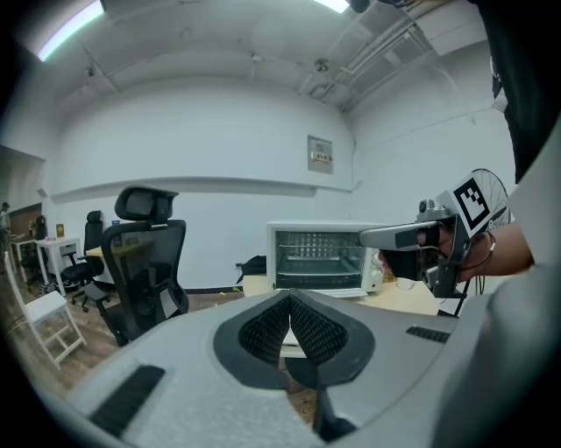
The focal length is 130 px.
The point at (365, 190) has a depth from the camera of 177.3 centimetres.
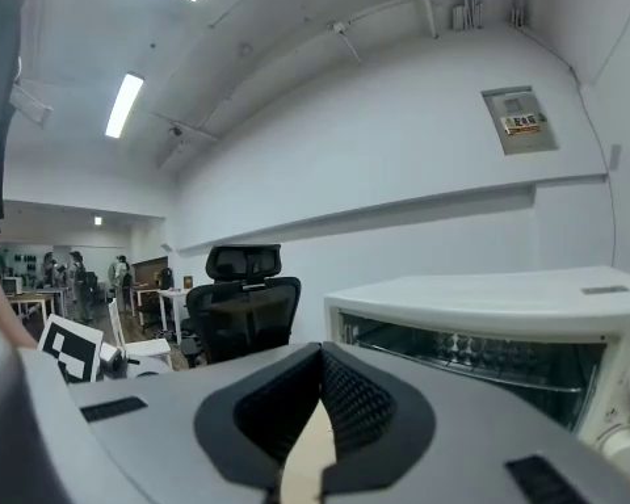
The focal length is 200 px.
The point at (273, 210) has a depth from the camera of 199.1 centimetres.
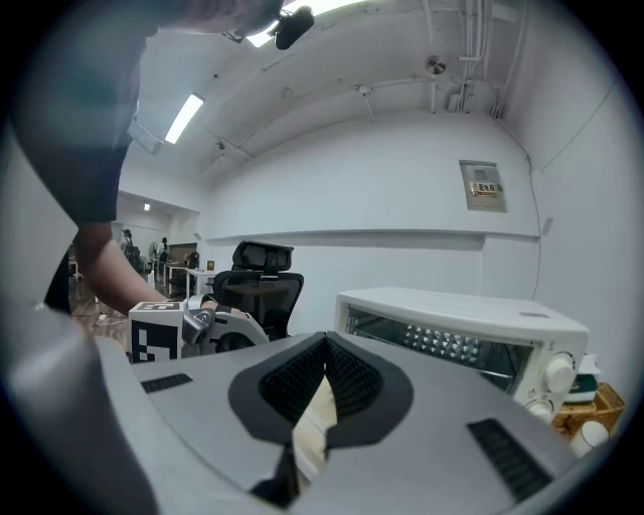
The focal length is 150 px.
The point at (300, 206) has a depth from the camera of 186.3 centimetres.
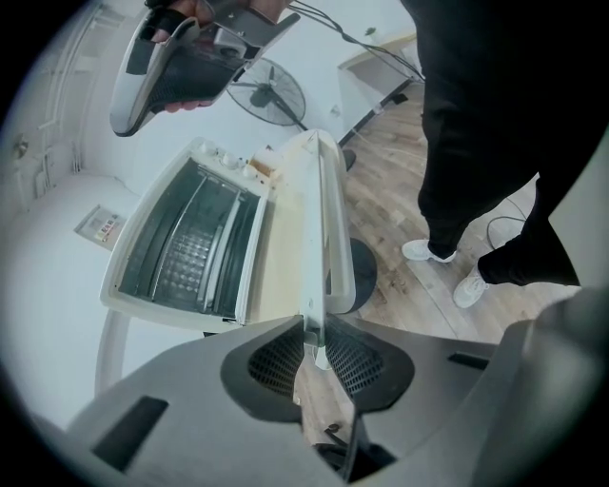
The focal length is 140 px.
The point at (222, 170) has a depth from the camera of 30.9 centimetres.
